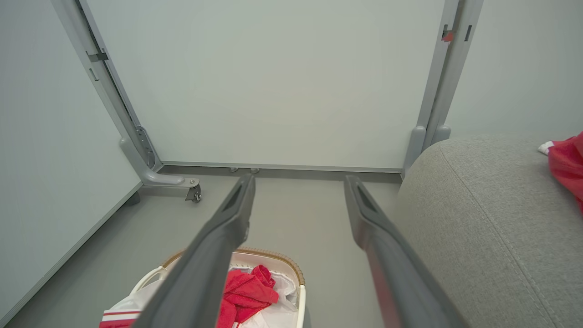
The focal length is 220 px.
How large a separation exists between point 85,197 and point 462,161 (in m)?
0.965

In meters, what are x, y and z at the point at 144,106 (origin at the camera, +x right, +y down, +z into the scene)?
(-0.567, -0.276, 0.834)

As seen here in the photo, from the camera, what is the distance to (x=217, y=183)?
0.971 meters

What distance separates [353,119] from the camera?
734 mm

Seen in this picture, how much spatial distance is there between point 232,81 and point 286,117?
20.8 cm

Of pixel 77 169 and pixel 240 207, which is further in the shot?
pixel 77 169

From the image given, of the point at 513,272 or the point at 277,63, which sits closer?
the point at 513,272

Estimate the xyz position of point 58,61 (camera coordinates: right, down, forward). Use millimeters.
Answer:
(-636, -317, 562)

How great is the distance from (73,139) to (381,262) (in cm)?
86.7

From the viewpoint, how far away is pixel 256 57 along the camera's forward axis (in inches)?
26.43

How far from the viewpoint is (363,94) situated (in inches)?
26.89

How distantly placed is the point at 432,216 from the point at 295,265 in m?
0.266

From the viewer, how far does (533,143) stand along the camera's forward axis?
0.358 meters

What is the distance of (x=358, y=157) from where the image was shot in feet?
2.664

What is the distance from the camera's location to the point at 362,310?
1.709 feet

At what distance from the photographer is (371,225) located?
0.258 ft

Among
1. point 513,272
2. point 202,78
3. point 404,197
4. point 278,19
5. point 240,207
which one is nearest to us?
point 240,207

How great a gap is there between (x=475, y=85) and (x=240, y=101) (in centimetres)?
71.7

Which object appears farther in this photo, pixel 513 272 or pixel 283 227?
pixel 283 227

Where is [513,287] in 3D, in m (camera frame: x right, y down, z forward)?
(0.229, 0.113, 0.218)

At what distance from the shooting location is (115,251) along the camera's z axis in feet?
2.345

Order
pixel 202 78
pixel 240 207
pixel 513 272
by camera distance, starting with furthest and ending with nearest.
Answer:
pixel 202 78
pixel 513 272
pixel 240 207

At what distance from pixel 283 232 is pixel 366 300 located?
1.019 ft
